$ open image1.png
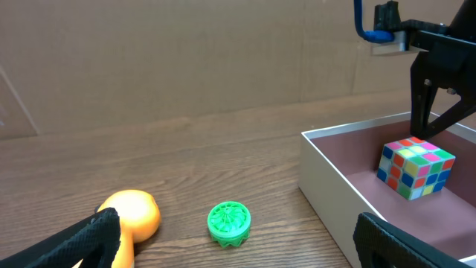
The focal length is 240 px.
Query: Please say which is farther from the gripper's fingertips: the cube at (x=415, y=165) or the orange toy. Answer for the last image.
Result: the cube
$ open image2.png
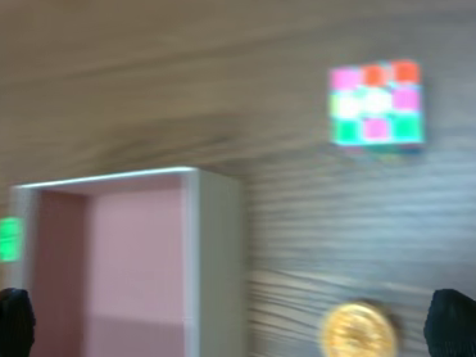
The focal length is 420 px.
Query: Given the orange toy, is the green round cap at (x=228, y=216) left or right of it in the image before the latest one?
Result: right
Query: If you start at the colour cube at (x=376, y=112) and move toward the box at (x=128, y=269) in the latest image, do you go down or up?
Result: down
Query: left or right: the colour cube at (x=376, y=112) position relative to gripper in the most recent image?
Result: right
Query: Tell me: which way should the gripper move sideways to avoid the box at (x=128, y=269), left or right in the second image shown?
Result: right
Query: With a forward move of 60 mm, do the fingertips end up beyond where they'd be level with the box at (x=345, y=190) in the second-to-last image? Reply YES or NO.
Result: NO
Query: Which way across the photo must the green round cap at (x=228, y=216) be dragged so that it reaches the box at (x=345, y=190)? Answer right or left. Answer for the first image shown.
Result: right
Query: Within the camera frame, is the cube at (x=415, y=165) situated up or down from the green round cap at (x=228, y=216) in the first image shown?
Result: up
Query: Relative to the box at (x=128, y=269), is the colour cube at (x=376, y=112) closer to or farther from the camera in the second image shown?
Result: closer
